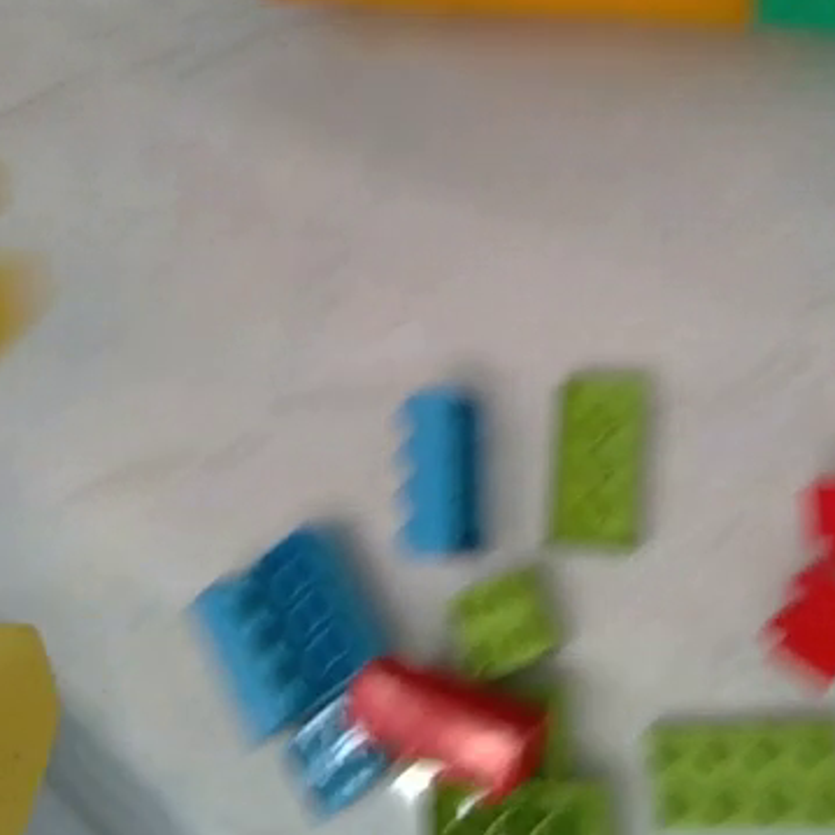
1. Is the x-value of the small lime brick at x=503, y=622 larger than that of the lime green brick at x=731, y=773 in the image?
no
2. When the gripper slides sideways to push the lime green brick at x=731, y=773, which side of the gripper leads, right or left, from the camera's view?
right
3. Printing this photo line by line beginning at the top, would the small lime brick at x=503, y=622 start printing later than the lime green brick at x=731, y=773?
no
